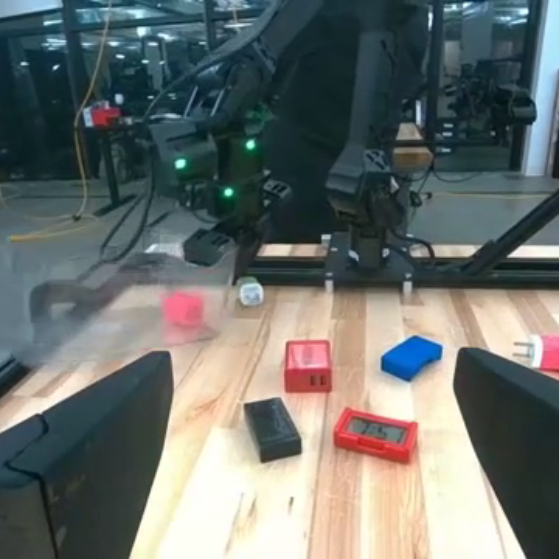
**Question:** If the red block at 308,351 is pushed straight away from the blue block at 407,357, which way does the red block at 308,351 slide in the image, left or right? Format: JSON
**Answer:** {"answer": "left"}

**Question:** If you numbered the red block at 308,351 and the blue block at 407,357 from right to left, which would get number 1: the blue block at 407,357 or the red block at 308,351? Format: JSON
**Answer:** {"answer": "the blue block"}

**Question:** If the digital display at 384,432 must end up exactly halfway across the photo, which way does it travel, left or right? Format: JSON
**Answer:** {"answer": "left"}

